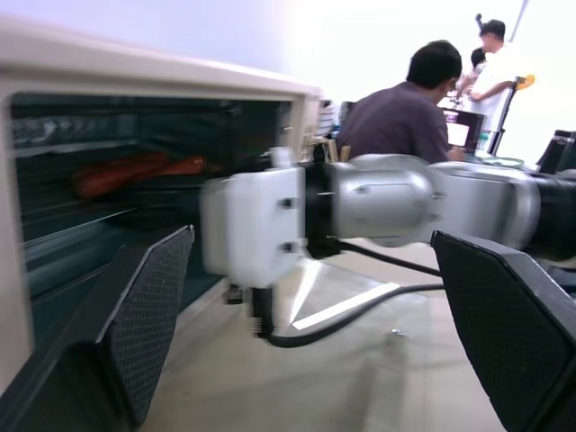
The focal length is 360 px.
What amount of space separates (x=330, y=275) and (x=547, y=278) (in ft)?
1.05

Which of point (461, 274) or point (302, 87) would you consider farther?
point (302, 87)

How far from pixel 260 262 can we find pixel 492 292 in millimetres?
96

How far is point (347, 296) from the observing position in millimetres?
354

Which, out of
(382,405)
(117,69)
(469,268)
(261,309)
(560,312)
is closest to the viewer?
(560,312)

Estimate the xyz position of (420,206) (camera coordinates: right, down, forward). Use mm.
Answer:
(78, -6, 208)

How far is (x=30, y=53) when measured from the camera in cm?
9.9

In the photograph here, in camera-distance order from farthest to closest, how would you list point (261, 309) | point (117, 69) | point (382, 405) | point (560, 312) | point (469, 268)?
point (382, 405) > point (261, 309) > point (117, 69) > point (469, 268) > point (560, 312)

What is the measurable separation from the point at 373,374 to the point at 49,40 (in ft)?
0.90

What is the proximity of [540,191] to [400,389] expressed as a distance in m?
0.17

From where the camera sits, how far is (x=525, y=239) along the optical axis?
7.97 inches

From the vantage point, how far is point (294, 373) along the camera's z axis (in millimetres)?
256

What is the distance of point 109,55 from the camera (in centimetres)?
12.1

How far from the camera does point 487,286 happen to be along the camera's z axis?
7.7 centimetres

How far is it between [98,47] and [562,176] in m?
0.26

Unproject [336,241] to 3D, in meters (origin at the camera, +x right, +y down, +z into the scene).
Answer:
(0.030, 0.015, 0.220)

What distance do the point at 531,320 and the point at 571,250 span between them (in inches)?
7.32

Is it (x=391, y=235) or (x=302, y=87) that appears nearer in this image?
(x=391, y=235)

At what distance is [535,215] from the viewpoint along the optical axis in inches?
7.81

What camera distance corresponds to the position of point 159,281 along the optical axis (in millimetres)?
77

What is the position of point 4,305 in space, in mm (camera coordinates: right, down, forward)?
(-100, 31, 124)

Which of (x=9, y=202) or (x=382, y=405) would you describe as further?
(x=382, y=405)

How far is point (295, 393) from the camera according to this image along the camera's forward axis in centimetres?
24.1
